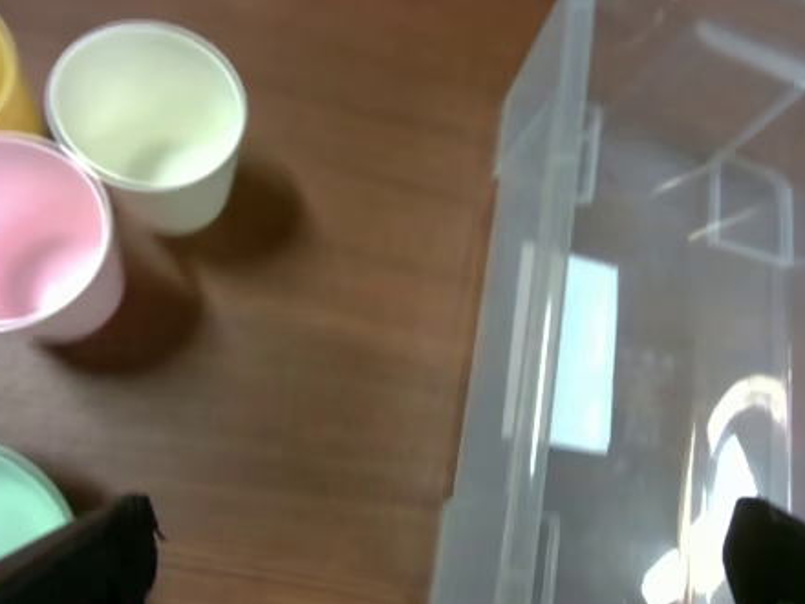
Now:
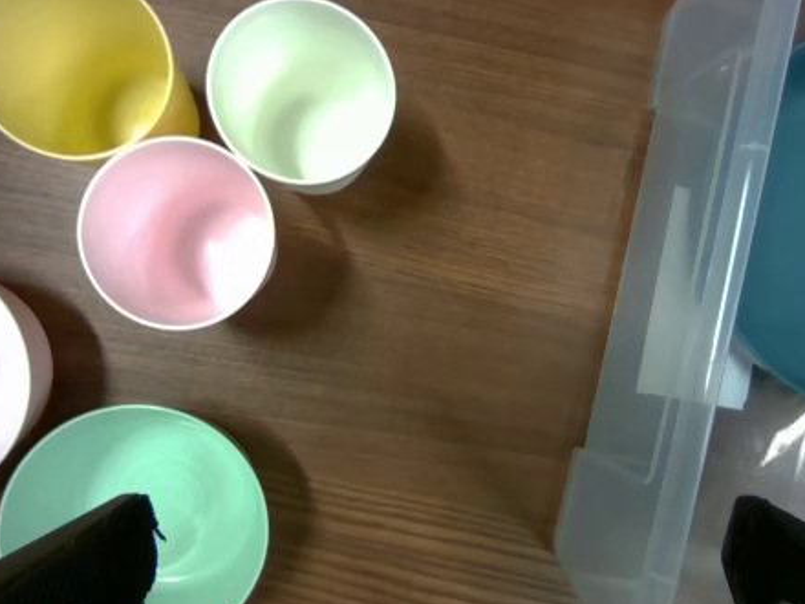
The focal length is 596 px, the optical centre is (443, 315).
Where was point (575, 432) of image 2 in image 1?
[443, 481]
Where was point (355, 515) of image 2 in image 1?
[198, 583]
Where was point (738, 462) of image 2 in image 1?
[607, 505]
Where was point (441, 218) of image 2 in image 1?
[302, 263]
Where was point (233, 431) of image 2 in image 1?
[55, 480]
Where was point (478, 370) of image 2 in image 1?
[340, 414]
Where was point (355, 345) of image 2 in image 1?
[207, 388]
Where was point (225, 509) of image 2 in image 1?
hidden
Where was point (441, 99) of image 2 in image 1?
[303, 156]
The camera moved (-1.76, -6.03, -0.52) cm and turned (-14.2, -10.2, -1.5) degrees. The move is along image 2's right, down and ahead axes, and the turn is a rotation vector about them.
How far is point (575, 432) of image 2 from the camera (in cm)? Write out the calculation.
Same point in image 1: (443, 481)
Lens distortion: small
Corrected for the turn = (443, 481) rotated by (14.2, 10.2, 1.5) degrees = (546, 331)
Parallax in y = 331 − 432 = -101 px
Pixels from centre = 331 − 315 = 16 px
Depth = (focal length × move down − pixels from centre × move ahead) / parallax = (596 × (-6.03) − 16 × (-0.52)) / (-101) = (-3593.88 − (-8.32)) / (-101) = -3585.56 / (-101) = 35.5 cm
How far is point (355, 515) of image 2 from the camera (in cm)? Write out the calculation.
Same point in image 1: (198, 583)
Lens distortion: small
Corrected for the turn = (198, 583) rotated by (14.2, 10.2, 1.5) degrees = (323, 407)
Parallax in y = 407 − 515 = -108 px
Pixels from centre = 407 − 315 = 92 px
Depth = (focal length × move down − pixels from centre × move ahead) / parallax = (596 × (-6.03) − 92 × (-0.52)) / (-108) = (-3593.88 − (-47.84)) / (-108) = -3546.04 / (-108) = 32.8 cm
